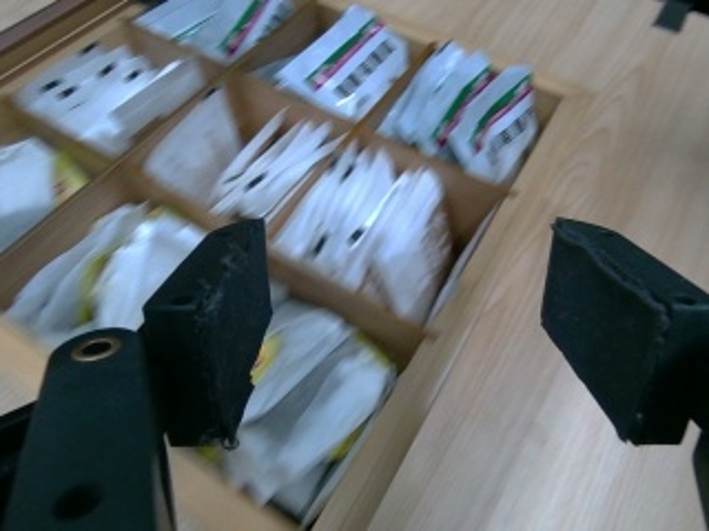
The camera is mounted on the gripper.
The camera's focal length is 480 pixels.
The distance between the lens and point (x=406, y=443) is 137 millimetres.
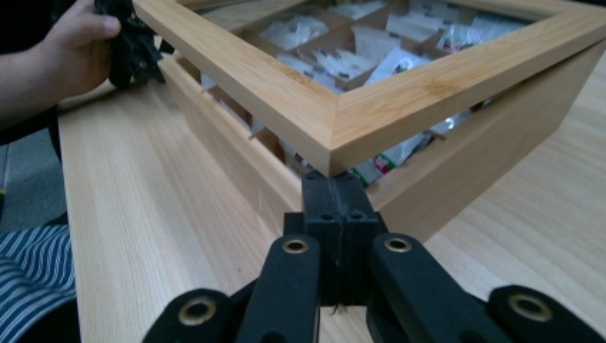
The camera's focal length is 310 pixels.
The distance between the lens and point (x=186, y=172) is 268 millimetres.
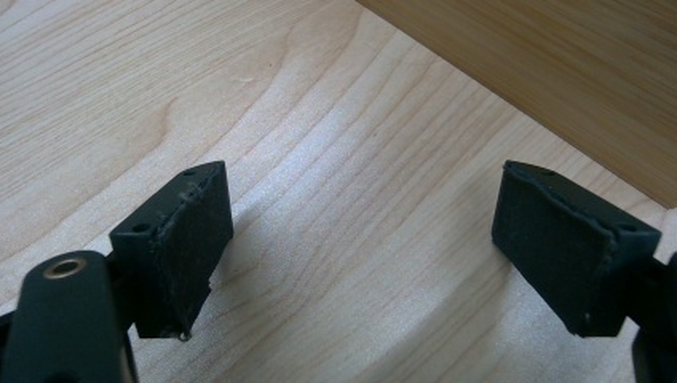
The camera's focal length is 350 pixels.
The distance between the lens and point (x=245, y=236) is 99 millimetres.
